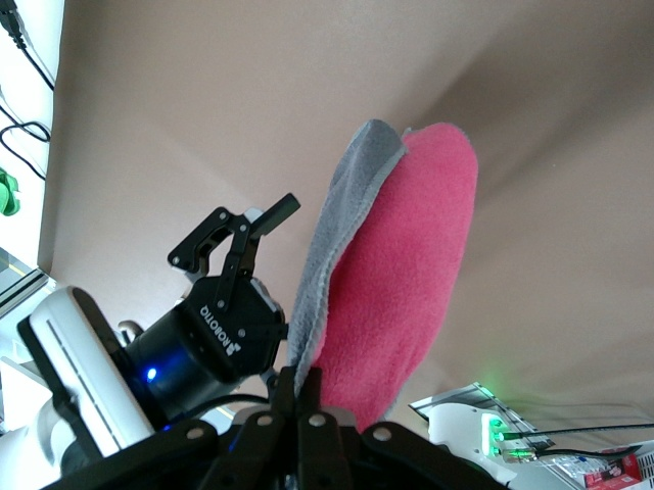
What's the z-distance of the cloth @ column 370, row 316 from the camera?
=> 18.1 cm
How far is pixel column 54, row 251 from where the picture was taken?
=> 99.1 cm
What distance separates pixel column 464, row 359 from the camera?
=> 72.3 cm
How far away from the viewer does pixel column 88, row 209 sit?
=> 83.4 cm
How far apart, point to point, are the cloth @ column 370, row 316 and pixel column 514, row 141?
=> 38.1 cm
For this image, determine the depth of pixel column 434, row 190.
=> 21.4 cm
Roughly how far is pixel column 54, row 251 from pixel column 434, row 190 in the actual scene?
=> 108.2 cm
